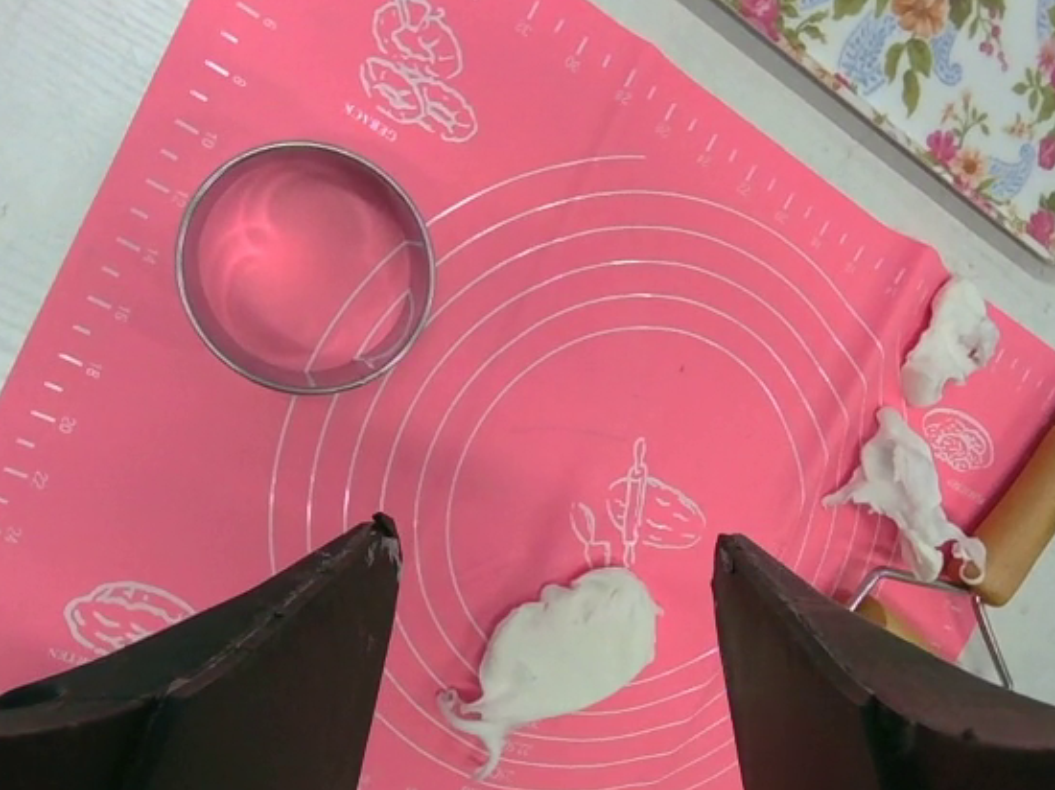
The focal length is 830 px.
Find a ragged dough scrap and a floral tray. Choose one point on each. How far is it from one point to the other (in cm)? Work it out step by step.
Ragged dough scrap: pixel (570, 645), depth ≈ 31.8 cm
Floral tray: pixel (1034, 83), depth ≈ 33.3 cm
Offset in the image plane ≈ 29.2 cm
Depth offset = 33.3 - 31.8 = 1.5 cm
Total distance = √(offset in the image plane² + depth offset²) = √(29.2² + 1.5²) = 29.2 cm
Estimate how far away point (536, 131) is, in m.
0.28
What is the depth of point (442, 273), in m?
0.28
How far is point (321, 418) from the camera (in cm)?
27.6
